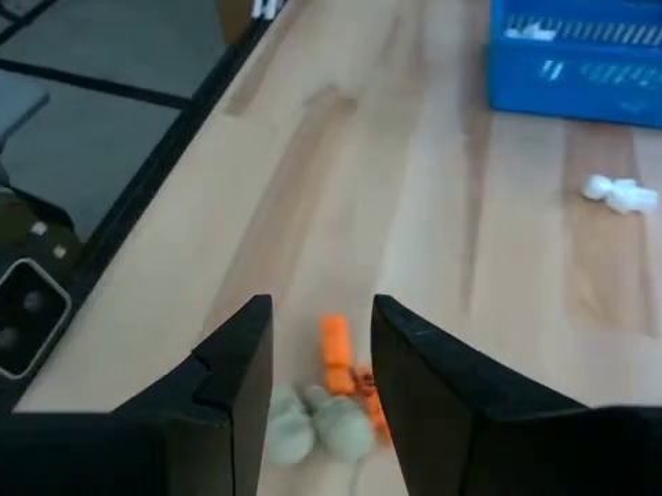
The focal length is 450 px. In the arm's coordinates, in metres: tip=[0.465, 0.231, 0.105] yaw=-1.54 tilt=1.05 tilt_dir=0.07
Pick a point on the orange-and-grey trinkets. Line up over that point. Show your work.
Orange-and-grey trinkets: at (324, 405)
Going straight down, the gripper lands at: (331, 430)
Gap right in the picture ≈ -0.003 m
Gap up in the picture ≈ 0.010 m
Picture right, in the arm's axes = (cos(yaw), sin(yaw)) = (cos(-1.54), sin(-1.54)) = (0.031, -1.000)
Picture up, in the arm's axes = (-sin(yaw), cos(yaw)) = (1.000, 0.031)
Move = gap right * picture right + gap up * picture up = -0.003 * (0.031, -1.000) + 0.010 * (1.000, 0.031) = (0.010, 0.003) m
Goal = tip + move = (0.465, 0.231) + (0.010, 0.003) = (0.475, 0.234) m
Length of the move = sqrt(0.010^2 + 0.003^2) = 0.010 m
Lined up already (within 0.02 m)? 0.010 < 0.02, so yes
